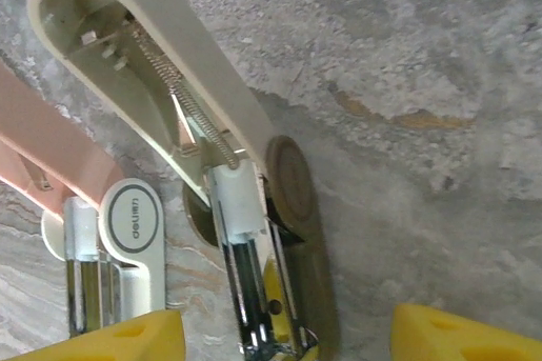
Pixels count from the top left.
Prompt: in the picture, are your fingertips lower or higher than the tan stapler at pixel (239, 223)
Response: lower

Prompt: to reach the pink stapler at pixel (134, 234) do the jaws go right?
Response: nope

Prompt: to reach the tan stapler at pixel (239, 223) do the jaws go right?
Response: nope

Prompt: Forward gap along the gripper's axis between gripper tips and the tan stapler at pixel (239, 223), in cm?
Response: 1.8 cm

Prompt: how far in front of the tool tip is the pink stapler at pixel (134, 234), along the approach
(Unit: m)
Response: 0.036 m

